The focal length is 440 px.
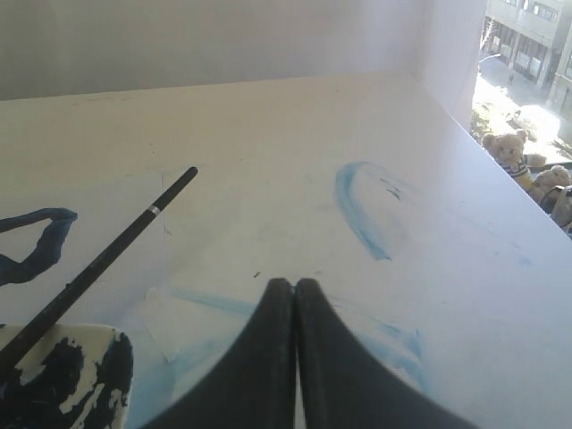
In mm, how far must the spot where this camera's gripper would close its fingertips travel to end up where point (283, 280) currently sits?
225

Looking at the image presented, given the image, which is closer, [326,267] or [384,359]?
[384,359]

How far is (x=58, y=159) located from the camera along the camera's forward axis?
1.699 feet

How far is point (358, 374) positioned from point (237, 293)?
0.878ft

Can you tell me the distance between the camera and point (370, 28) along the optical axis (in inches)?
28.64

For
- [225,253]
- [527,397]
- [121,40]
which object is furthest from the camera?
[121,40]

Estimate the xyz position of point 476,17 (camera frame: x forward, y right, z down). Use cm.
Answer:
(71.8, 30.9, -28.8)

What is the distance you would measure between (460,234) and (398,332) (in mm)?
122

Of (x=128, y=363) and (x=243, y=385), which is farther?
(x=128, y=363)

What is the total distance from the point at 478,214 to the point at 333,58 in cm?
44.4

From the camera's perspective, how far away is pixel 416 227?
0.388 meters

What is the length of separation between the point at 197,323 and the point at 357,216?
17.3cm

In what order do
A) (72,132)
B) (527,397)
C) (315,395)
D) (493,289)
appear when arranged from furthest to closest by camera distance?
(72,132) → (493,289) → (527,397) → (315,395)

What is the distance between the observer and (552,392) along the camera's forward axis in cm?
26.0

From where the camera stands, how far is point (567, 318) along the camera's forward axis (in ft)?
0.996

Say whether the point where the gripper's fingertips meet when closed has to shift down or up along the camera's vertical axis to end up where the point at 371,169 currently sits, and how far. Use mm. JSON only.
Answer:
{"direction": "up", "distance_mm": 62}

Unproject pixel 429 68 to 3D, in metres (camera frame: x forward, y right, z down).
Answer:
(0.766, 0.250, -0.220)

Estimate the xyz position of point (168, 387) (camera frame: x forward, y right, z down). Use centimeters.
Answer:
(27.4, -7.2, 11.8)

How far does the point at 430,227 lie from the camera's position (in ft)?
1.272

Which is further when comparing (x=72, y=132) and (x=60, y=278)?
(x=72, y=132)

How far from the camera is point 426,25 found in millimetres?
723

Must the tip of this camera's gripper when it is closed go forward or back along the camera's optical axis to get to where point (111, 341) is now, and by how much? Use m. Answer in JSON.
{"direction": "forward", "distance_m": 0.154}

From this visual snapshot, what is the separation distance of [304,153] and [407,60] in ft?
1.202

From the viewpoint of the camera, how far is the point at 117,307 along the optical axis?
0.327 meters

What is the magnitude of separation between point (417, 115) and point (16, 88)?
2.149 feet

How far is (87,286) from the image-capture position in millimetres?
307

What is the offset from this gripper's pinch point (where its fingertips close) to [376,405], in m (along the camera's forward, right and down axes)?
(-0.056, 0.012, -0.003)
